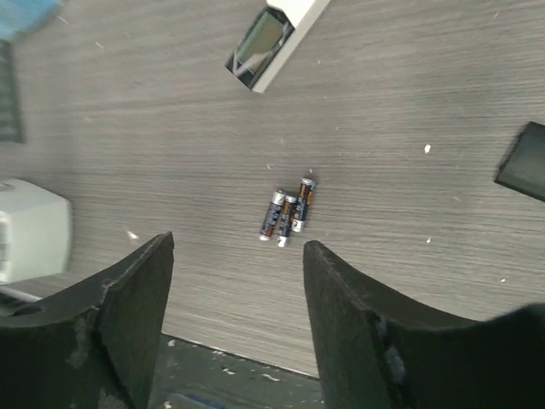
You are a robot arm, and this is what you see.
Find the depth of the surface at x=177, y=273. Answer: 350 millimeters
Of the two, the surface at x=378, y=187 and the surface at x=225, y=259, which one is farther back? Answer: the surface at x=225, y=259
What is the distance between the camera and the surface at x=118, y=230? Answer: 371 millimeters
